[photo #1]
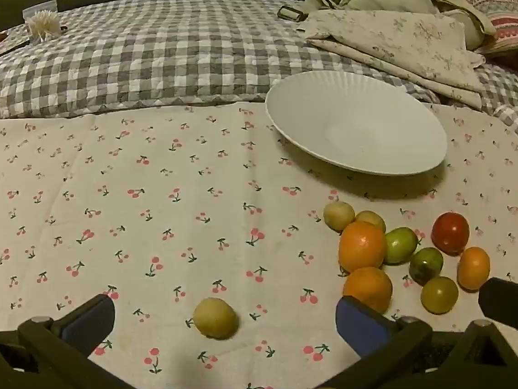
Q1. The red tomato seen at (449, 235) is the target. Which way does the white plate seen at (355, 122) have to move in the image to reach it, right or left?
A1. right

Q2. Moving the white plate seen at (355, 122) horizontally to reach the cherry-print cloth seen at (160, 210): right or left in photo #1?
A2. left

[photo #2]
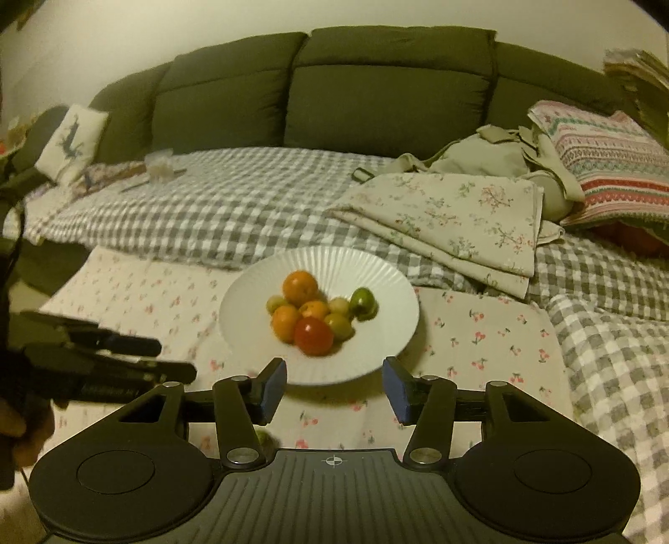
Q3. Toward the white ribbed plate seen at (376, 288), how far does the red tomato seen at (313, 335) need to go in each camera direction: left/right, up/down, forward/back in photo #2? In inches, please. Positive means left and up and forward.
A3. [-2.7, +1.7, +2.8]

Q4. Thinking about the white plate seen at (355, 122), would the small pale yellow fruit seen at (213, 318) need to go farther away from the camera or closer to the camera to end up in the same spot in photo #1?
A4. farther

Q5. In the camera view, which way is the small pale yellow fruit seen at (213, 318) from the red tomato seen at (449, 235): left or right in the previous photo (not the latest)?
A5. left

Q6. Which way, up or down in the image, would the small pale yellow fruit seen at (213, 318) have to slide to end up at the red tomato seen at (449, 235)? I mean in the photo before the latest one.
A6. up

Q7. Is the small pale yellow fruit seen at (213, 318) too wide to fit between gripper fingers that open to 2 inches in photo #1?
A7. No

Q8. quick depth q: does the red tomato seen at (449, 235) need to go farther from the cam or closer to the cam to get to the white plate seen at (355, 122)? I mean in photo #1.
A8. farther

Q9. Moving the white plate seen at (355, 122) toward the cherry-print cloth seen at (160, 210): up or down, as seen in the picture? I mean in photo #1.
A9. down

